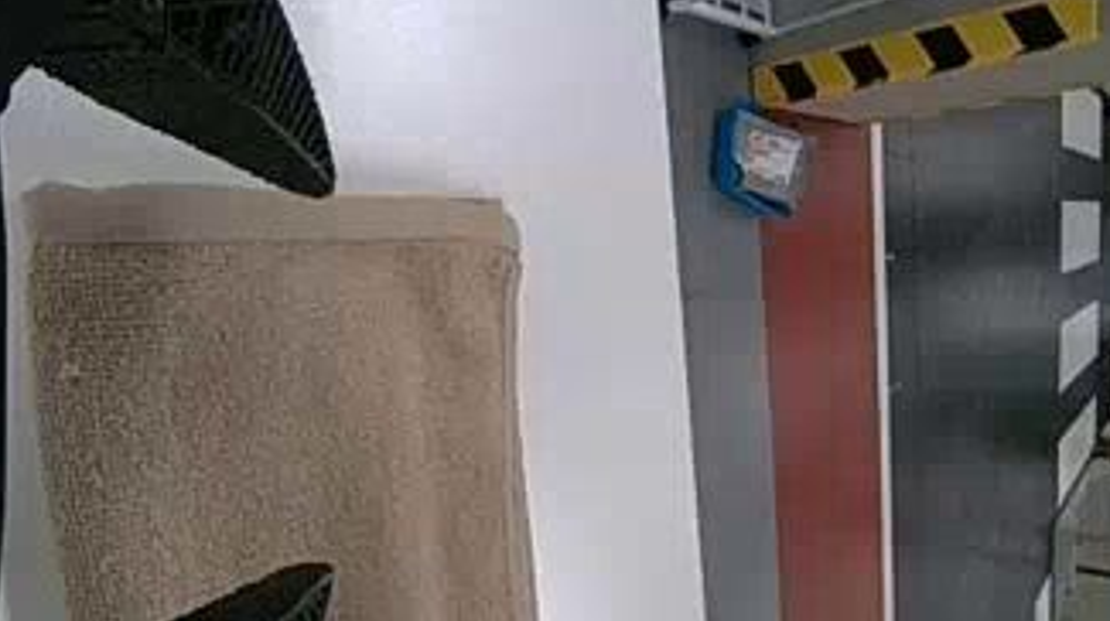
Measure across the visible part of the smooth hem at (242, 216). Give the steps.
Physical size ≈ 15.7 cm
Endpoints: (28, 213), (510, 220)
Size in the image = sqrt((510 - 28)^2 + (220 - 213)^2) = 482 px
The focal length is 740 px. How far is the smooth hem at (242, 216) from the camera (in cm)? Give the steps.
Distance = focal length * physical size / size in the image = 740 * 15.7 / 482 = 24.1 cm
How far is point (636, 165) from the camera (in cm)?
36.7
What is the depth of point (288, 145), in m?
0.170
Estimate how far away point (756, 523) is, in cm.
220.3
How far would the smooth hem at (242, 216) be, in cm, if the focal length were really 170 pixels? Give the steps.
Distance = focal length * physical size / size in the image = 170 * 15.7 / 482 = 5.5 cm
